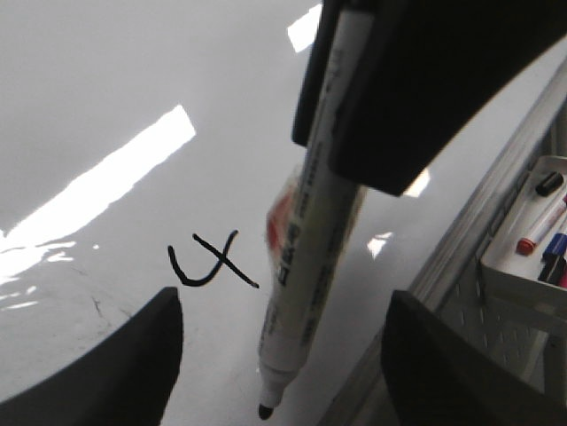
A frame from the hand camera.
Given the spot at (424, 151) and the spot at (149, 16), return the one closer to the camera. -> spot at (424, 151)
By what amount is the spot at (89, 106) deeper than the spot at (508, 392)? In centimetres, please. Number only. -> 17.2
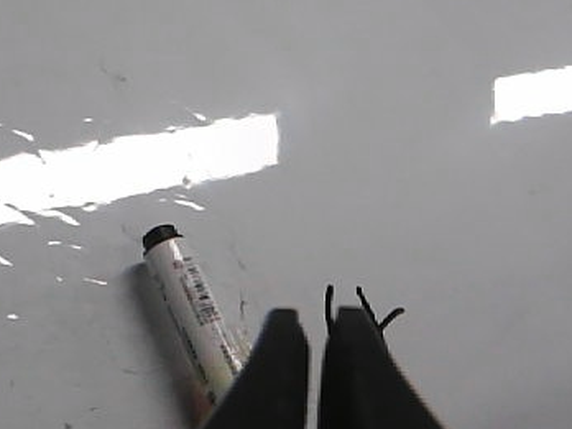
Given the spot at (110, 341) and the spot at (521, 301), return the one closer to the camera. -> spot at (110, 341)
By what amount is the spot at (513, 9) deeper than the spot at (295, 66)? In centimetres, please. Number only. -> 8.5
